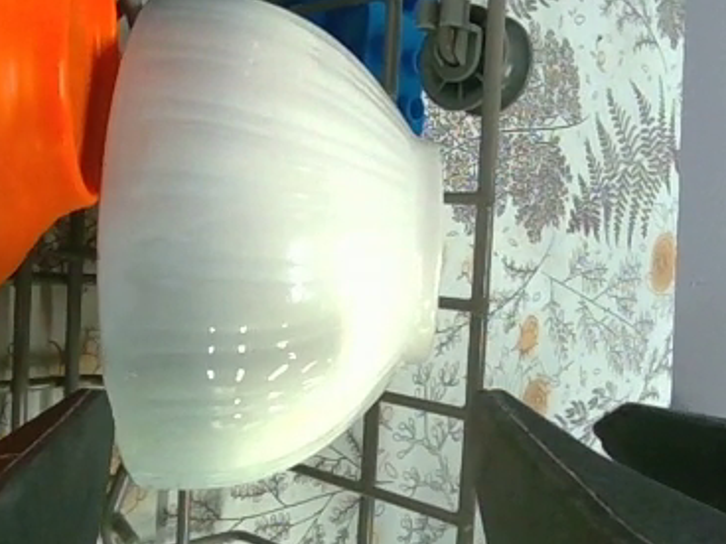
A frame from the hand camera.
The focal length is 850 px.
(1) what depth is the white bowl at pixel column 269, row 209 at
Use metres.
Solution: About 0.157 metres
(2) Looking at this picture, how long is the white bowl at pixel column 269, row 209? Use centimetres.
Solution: About 10.0 centimetres
